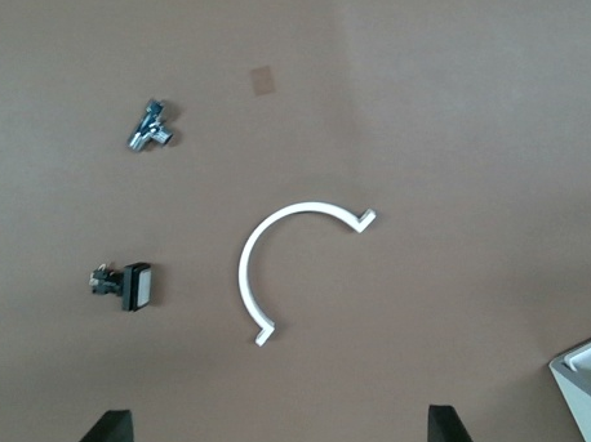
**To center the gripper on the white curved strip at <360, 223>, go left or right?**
right

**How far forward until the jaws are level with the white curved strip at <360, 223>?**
about 40.9 centimeters

